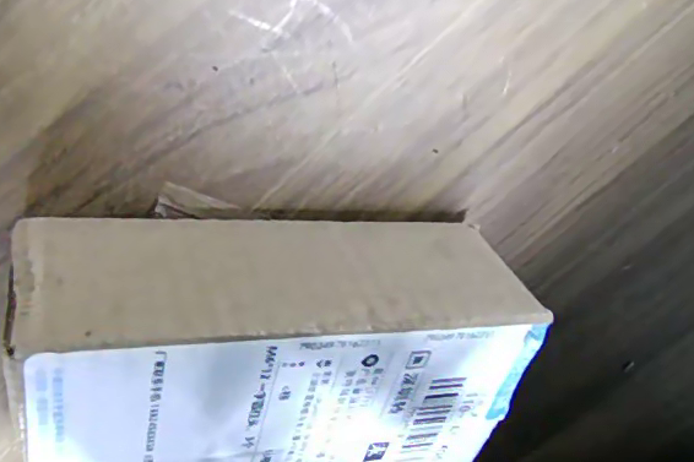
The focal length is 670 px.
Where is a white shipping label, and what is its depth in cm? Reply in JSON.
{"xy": [335, 424], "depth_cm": 15.7}
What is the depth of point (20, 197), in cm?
15.2
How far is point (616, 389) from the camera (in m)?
0.280
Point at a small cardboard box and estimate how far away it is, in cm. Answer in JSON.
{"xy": [275, 360], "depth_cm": 13.8}
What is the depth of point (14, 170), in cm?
14.8
